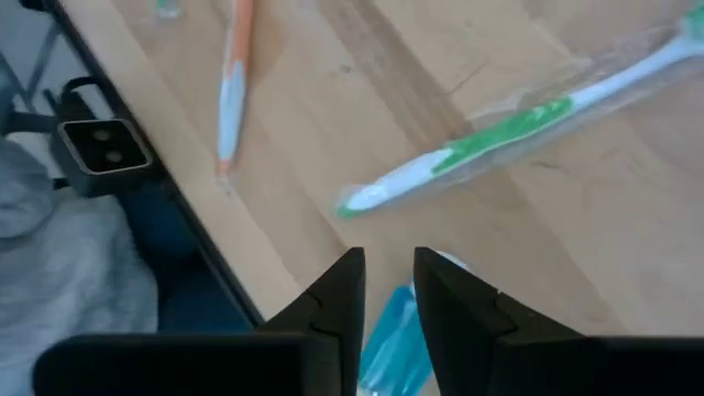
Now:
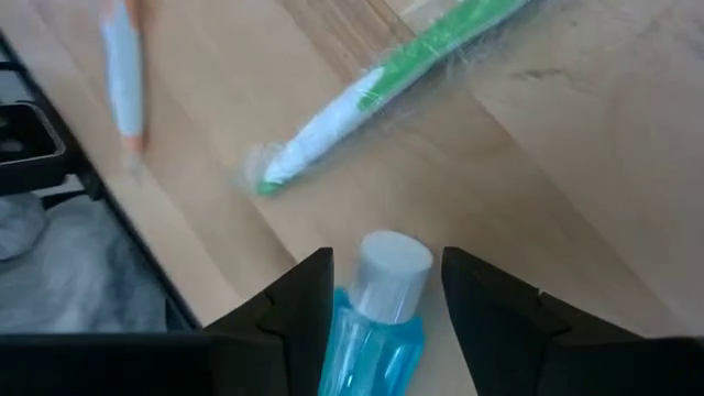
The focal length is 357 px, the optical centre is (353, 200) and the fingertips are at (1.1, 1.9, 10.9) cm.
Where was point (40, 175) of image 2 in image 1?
[132, 180]
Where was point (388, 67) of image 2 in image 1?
[456, 149]
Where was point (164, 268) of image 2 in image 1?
[228, 264]
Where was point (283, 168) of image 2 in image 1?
[366, 202]
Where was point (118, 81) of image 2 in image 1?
[225, 120]
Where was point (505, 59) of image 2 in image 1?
[529, 154]
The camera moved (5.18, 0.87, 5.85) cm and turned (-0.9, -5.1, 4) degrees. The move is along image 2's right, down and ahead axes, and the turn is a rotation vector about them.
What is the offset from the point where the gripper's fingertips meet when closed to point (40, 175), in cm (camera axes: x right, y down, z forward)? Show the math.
In image 1: (132, 180)
Lens distortion: small
Corrected for the turn = (132, 180) rotated by (0.9, 5.1, -4) degrees = (173, 189)
Disparity in x = 173 - 40 = 133 px
Pixels from centre = 173 - 353 = -180 px
Depth = (focal length * move right - pixels from centre * move ahead) / disparity = (357 * 5.18 - (-180) * 5.85) / 133 = (1849.26 - (-1053)) / 133 = 2902.26 / 133 = 21.8 cm
Right of the camera ~ -19.4 cm
Down from the camera ~ -1.6 cm
From the fingertips = (right, down, depth) - fingertips = (-19.4, -1.6, 21.8) - (1.1, 1.9, 10.9) = (-20.5, -3.5, 10.9) cm
If I closed now, would that point be between the fingertips? no
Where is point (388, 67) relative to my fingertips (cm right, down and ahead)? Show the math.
In image 1: (456, 149)
Lens distortion: small
Corrected for the turn = (456, 149) rotated by (0.9, 5.1, -4) degrees = (488, 133)
Disparity in x = 488 - 388 = 100 px
Pixels from centre = 488 - 353 = 135 px
Depth = (focal length * move right - pixels from centre * move ahead) / disparity = (357 * 5.18 - 135 * 5.85) / 100 = (1849.26 - 789.75) / 100 = 1059.51 / 100 = 10.6 cm
Right of the camera = (x - centre x) * depth / focal length = (388 - 353) * 10.6 / 357 = 1.0 cm
Down from the camera = (y - centre y) * depth / focal length = (67 - 200) * 10.6 / 357 = -3.9 cm
From the fingertips = (right, down, depth) - fingertips = (1.0, -3.9, 10.6) - (1.1, 1.9, 10.9) = (-0.1, -5.8, -0.3) cm
If I closed now, would that point be between the fingertips? no
